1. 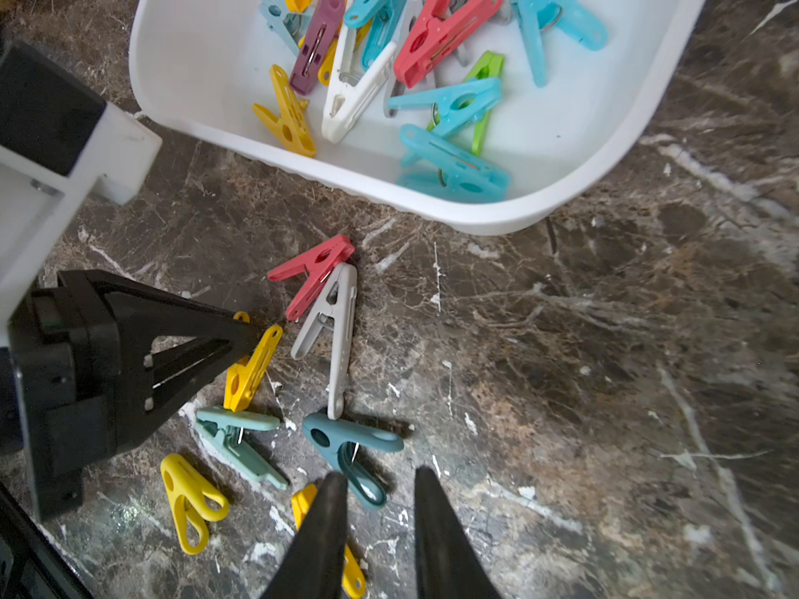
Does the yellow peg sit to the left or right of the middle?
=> left
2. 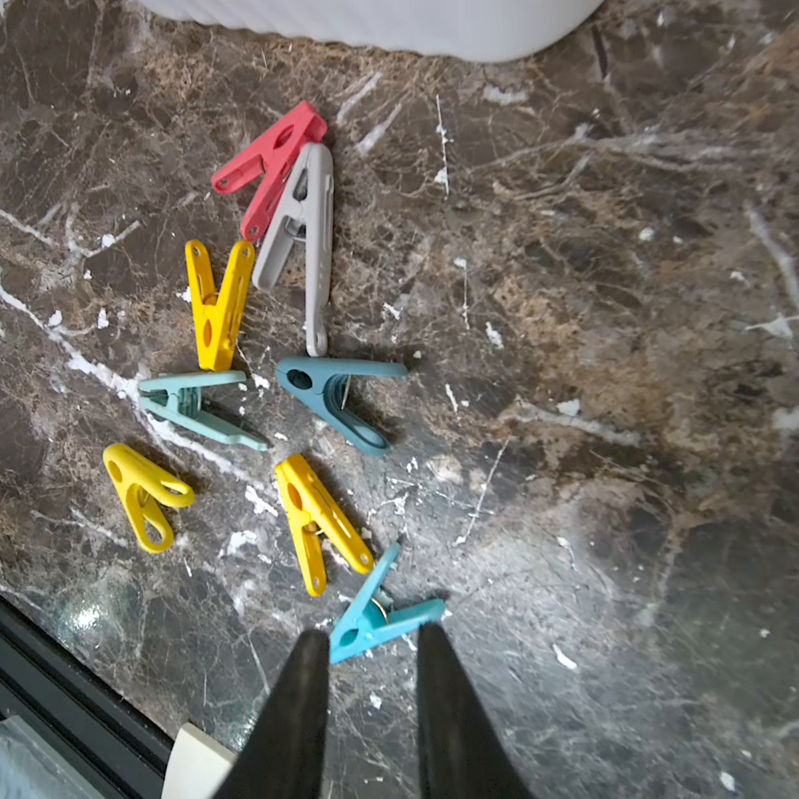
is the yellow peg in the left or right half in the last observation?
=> left
